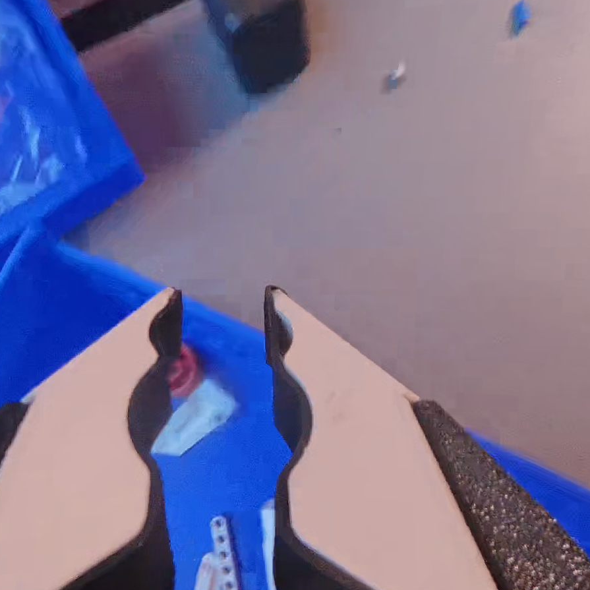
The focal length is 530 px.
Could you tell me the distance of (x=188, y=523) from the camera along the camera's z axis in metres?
0.278

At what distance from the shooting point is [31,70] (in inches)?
12.56

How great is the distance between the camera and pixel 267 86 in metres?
0.341

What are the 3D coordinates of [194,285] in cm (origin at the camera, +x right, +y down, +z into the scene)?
(-6.2, -0.4, 31.7)

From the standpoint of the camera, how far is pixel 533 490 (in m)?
0.197

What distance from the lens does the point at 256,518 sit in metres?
0.277

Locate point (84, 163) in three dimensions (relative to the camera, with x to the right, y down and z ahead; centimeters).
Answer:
(-11.8, -7.1, 29.1)

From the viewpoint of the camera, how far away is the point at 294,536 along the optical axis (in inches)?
2.70

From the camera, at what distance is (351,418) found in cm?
9.2

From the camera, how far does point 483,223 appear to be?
0.313 meters

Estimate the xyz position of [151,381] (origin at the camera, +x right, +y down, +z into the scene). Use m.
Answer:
(-0.028, 0.017, 0.098)

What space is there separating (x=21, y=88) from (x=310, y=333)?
292mm

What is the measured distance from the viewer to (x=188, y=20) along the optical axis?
0.365m
